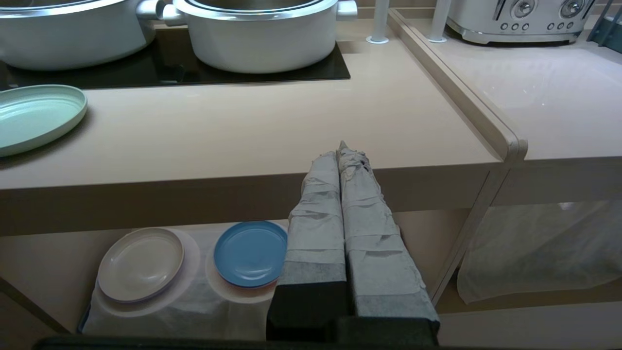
the point at <378, 147>/the cream plate at <141, 265> closer to camera: The point at <378, 147>
lens-to-white cloth at <195, 296> distance: 71 cm
the blue plate at <251, 253> to the white cloth at <195, 296> straight line: 16 cm
sensor-to-counter at <272, 131> distance: 47 cm
the point at <452, 248> rearward offset from the point at <119, 201>: 16 cm
